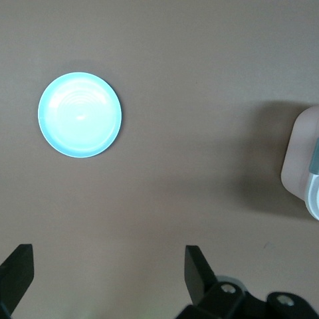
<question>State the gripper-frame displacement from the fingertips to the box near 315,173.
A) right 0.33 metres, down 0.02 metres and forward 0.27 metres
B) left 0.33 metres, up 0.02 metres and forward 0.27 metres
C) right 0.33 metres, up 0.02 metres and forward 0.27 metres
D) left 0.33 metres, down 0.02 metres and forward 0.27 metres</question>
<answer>C)</answer>
